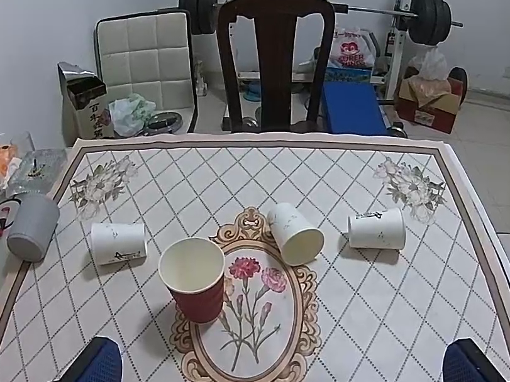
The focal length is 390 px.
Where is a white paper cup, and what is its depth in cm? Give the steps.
Location: (300, 241)
Edge pixels: (268, 215), (315, 258)
Apparent size = √((315 - 268)² + (258 - 215)²) = 64 px
Actual size ≈ 10.6 cm
Depth = focal length × actual size / apparent size = 390 × 10.6 / 64 = 64.6 cm
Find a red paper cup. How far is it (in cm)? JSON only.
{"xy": [191, 267], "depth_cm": 51.1}
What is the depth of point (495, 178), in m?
2.007
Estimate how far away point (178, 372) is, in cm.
50.5
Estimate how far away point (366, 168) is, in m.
0.816
